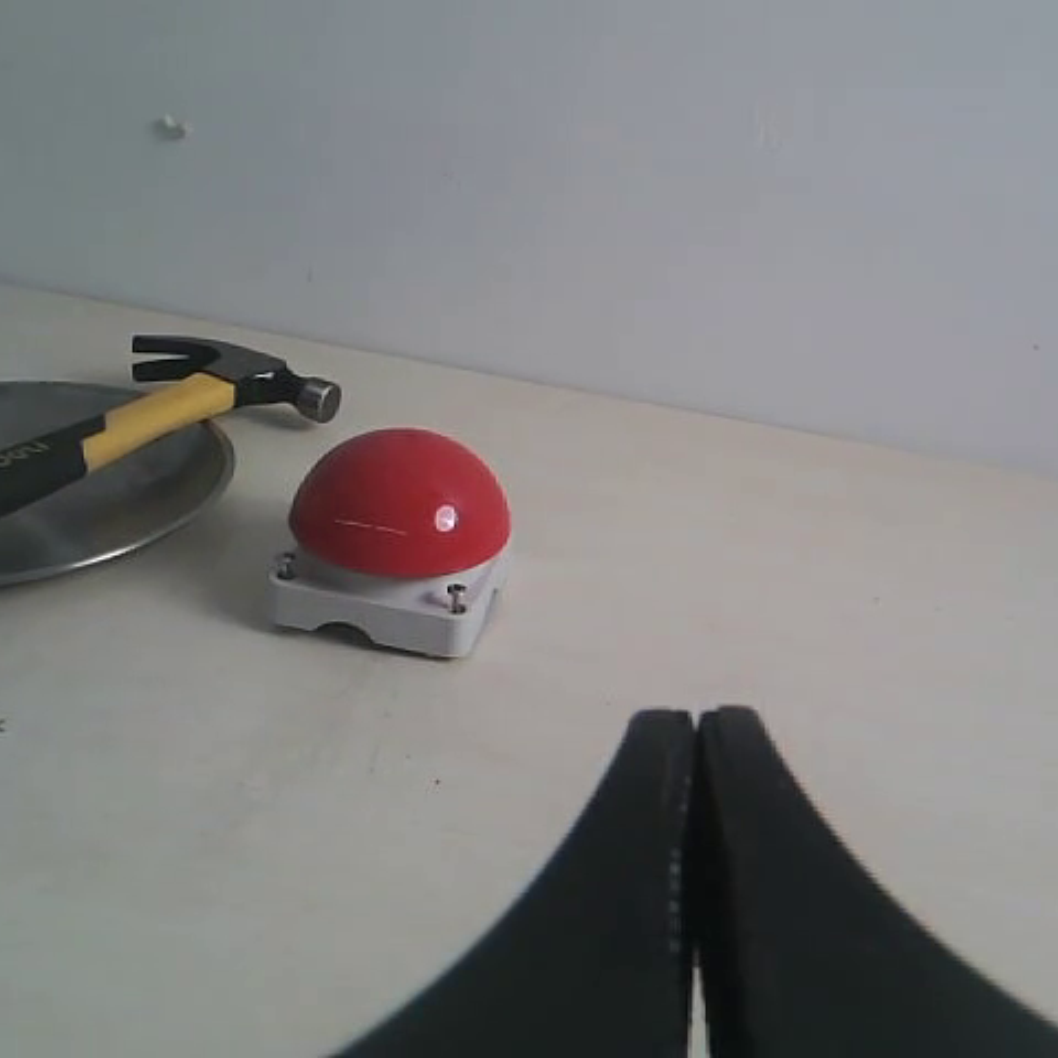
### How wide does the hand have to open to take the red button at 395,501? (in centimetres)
About 8.5 cm.

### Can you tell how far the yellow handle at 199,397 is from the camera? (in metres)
Its depth is about 0.534 m.

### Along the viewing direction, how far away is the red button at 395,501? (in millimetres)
The camera is 427 mm from the red button at 395,501.

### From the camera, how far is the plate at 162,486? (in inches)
It's roughly 20.1 in from the lens.

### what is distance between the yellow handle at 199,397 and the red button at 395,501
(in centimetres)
Around 17.1 cm, point to point.

